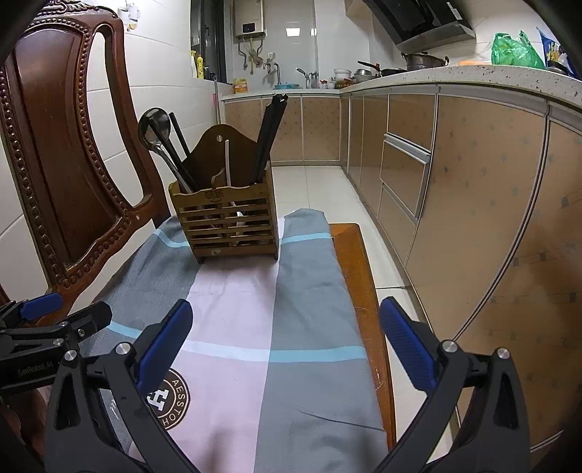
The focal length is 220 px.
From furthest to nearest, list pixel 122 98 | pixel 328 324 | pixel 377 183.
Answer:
pixel 377 183, pixel 122 98, pixel 328 324

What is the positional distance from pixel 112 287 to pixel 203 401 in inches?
9.98

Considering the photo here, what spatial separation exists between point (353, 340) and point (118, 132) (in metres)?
1.051

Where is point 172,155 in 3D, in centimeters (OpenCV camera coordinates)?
(-17.7, -12.4, 29.6)

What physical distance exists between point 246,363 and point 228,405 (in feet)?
0.168

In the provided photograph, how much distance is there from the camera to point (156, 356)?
6.6 centimetres

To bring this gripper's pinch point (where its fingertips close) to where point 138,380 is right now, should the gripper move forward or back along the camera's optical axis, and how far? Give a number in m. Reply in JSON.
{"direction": "back", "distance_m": 0.078}

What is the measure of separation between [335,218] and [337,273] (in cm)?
104.3

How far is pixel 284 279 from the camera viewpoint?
302 millimetres

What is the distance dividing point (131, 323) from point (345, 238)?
0.371 meters

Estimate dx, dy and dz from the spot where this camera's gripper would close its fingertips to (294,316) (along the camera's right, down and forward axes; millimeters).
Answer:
(6, 55, 118)

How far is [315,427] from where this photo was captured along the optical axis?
13.3 cm

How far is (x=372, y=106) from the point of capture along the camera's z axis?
3.344 ft

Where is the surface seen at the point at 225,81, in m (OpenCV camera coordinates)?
(-0.728, -1.808, 2.089)

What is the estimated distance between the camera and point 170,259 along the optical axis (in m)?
0.365

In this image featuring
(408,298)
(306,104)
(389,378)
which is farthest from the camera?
(306,104)

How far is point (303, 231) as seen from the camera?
384mm

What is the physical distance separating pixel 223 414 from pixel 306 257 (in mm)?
238

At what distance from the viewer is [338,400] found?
15.4 cm

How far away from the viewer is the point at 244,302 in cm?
27.4

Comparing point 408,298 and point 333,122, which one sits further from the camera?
point 333,122

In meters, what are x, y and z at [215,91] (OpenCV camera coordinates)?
(-0.595, -1.197, 1.499)

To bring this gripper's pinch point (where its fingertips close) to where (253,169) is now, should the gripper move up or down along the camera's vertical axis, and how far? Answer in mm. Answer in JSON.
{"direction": "up", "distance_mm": 116}

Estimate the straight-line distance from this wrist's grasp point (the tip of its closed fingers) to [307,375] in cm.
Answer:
10.9

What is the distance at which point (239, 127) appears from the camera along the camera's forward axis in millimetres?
2012

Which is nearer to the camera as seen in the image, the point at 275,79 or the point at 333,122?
the point at 333,122
